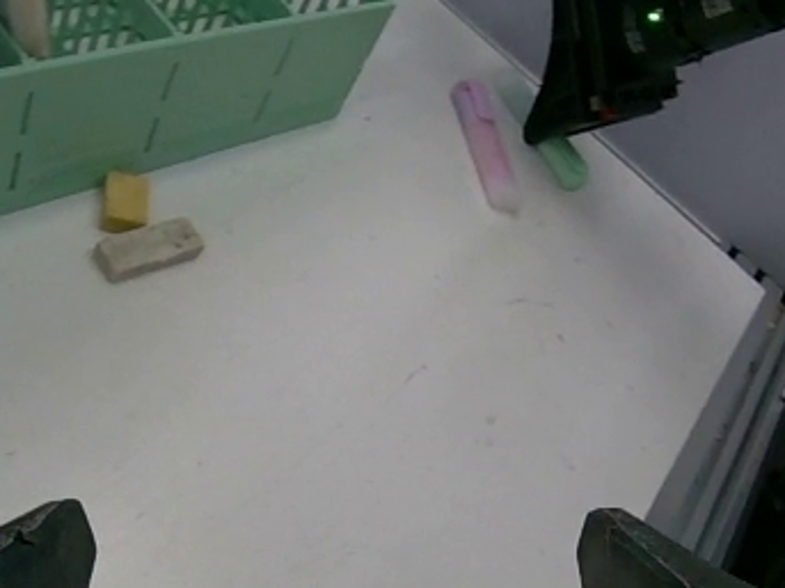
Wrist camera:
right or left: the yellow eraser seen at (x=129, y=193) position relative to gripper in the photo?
Left

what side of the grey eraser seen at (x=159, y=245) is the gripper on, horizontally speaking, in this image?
Right

